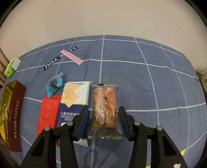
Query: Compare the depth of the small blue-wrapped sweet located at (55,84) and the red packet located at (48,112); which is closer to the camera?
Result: The red packet.
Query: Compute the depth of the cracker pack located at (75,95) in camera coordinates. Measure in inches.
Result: 5.6 inches.
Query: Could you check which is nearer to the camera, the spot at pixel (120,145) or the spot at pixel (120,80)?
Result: The spot at pixel (120,145).
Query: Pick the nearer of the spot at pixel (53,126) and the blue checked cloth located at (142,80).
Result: The spot at pixel (53,126).
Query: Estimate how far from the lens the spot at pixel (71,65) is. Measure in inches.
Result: 7.9 inches.
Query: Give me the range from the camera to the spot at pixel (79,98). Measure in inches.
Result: 5.5 inches.
